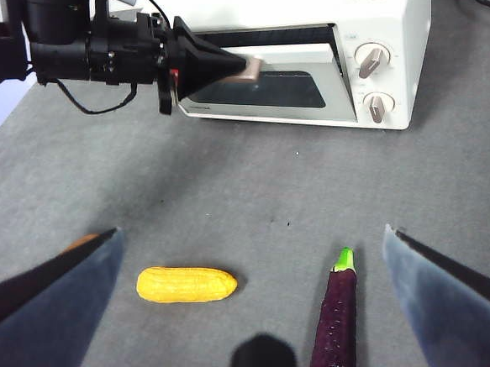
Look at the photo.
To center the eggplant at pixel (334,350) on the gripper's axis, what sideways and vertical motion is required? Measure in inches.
The in-plane displacement from the gripper axis to the eggplant at pixel (334,350) amounts to 2.9 in to the right and 9.0 in down.
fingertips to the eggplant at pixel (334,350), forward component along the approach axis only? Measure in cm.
The approach-axis offset between the TCP and the eggplant at pixel (334,350) is 16.2 cm.
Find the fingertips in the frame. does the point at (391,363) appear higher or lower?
The point at (391,363) is lower in the frame.
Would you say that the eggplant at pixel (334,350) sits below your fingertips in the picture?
Yes.
